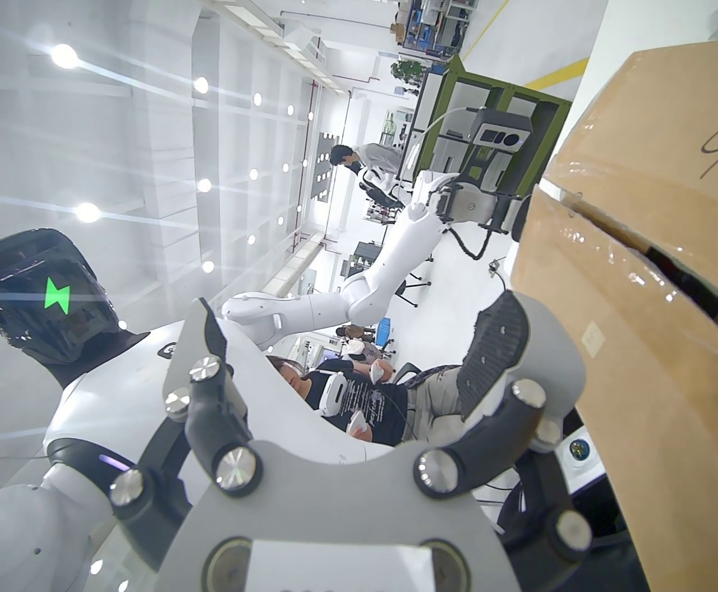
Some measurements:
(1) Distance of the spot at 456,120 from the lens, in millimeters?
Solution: 1543 millimeters or so.
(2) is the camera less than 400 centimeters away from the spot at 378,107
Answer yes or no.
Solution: No.
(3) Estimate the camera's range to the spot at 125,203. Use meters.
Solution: The spot at 125,203 sits about 3.543 meters away.
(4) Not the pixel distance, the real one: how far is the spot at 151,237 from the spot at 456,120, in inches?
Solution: Around 169.5 inches.
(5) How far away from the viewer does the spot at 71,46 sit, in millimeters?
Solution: About 2517 millimeters.
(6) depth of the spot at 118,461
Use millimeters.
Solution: Maybe 291 millimeters.
